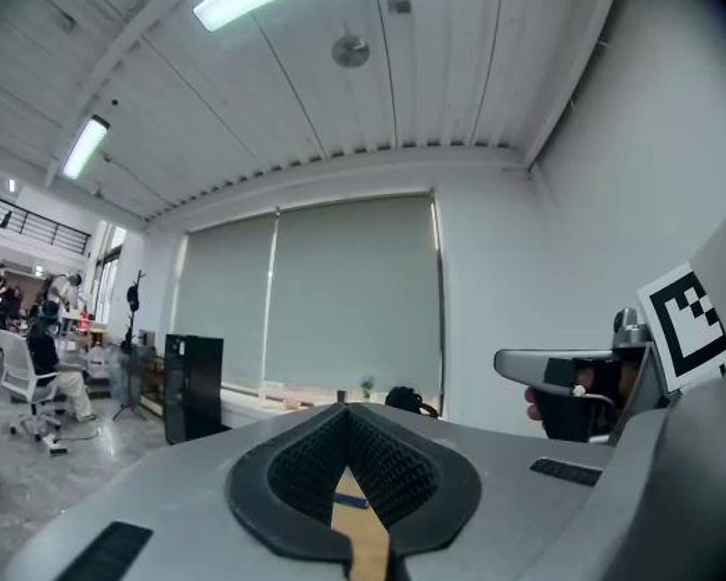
Q1. Please report the distance between the lens and point x=286, y=329. Answer in meters. No need to be exact.
A1. 2.0 meters or so.

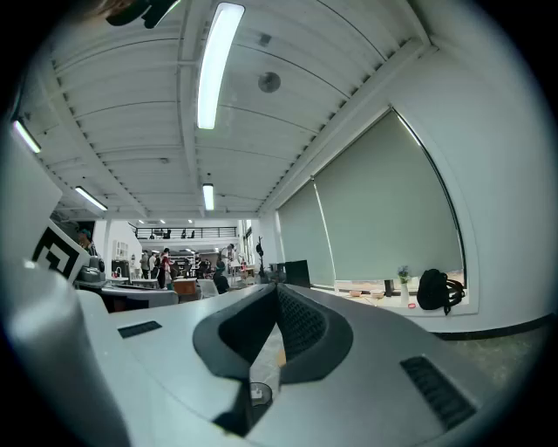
Q2. Please report the distance between the lens and point x=173, y=189. Answer in meters. No need to be exact.
A2. 2.5 meters or so.

